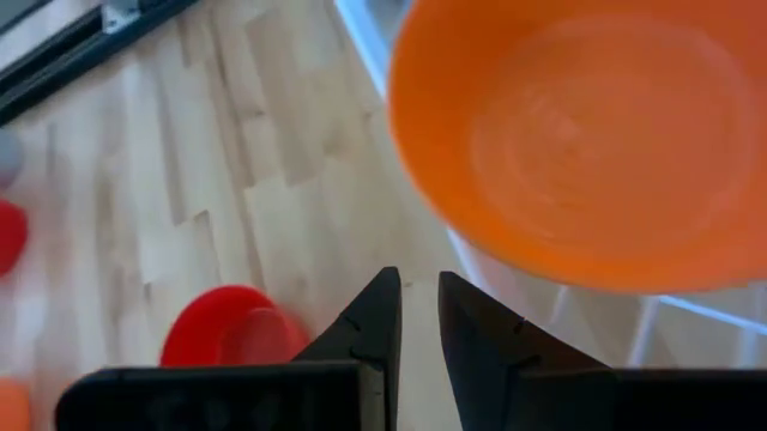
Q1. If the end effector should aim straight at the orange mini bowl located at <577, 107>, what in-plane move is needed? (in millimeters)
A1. 47 millimetres to the right / 47 millimetres up.

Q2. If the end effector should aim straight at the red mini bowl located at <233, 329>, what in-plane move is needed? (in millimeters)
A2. 140 millimetres to the left / 143 millimetres down.

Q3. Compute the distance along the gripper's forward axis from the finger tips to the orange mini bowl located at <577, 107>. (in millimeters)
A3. 24 millimetres.

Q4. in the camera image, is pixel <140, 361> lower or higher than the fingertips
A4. Lower.

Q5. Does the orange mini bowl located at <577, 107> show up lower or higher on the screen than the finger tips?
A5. Higher.

